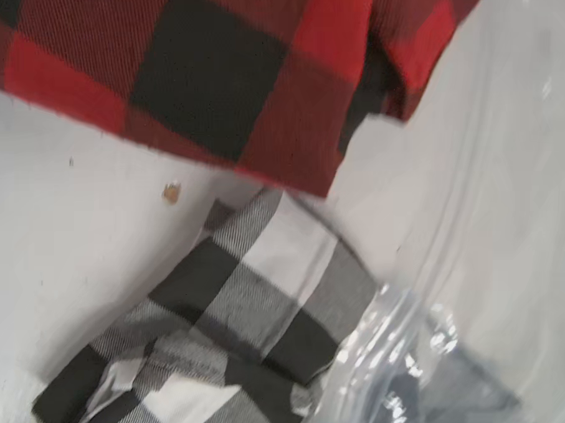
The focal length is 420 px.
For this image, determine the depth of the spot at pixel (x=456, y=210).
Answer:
0.302 meters
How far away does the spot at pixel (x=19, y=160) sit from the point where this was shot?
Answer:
0.182 meters
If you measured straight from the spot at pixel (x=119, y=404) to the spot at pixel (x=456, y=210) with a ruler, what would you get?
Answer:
0.234 meters
